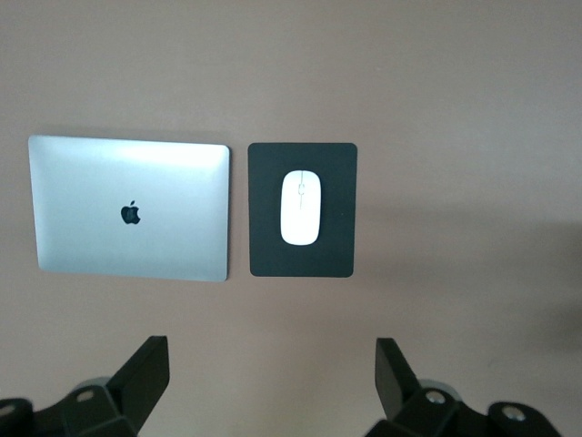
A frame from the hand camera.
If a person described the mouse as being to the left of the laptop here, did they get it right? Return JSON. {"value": "no"}
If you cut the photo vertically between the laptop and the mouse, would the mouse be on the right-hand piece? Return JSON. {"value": "yes"}
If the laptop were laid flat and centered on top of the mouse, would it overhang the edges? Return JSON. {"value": "yes"}
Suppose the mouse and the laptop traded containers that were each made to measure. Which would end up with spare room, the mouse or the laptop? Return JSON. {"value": "the mouse"}
